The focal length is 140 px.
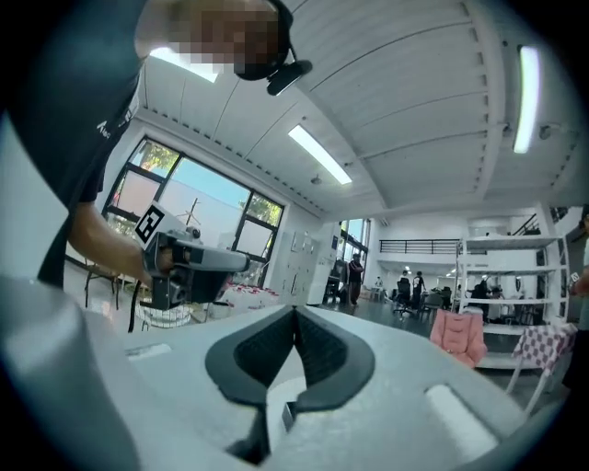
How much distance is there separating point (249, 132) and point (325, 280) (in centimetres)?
388.7

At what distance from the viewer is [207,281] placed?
0.660 feet

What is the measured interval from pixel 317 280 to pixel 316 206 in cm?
210.0

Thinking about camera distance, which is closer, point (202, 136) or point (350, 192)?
point (202, 136)

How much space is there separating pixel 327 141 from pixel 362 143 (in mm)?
520

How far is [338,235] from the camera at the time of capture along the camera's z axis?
189.29 inches

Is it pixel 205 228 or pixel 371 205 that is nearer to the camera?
pixel 205 228

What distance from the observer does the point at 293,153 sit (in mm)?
2233

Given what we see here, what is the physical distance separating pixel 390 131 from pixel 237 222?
317.3 centimetres

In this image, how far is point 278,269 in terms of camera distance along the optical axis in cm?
303.9

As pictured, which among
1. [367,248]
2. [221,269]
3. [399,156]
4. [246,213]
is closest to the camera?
[221,269]

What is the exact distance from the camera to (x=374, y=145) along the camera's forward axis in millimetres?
1661

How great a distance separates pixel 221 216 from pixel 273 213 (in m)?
1.29

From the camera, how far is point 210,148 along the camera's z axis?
2185 millimetres

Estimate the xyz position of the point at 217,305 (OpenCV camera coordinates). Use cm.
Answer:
(-122.3, 112.2, 188.8)

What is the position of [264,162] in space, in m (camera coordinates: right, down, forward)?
(-0.626, -1.487, 2.619)

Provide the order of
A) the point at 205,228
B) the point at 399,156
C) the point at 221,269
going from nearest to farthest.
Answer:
the point at 221,269, the point at 399,156, the point at 205,228

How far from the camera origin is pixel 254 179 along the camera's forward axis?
2.88 metres

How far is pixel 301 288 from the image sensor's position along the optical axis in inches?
125.53

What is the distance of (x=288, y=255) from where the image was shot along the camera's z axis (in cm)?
294.1

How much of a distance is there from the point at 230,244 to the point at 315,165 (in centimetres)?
214.9

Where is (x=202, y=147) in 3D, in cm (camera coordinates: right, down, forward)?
(-178.6, -167.6, 211.0)

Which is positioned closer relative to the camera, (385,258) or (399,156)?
(399,156)
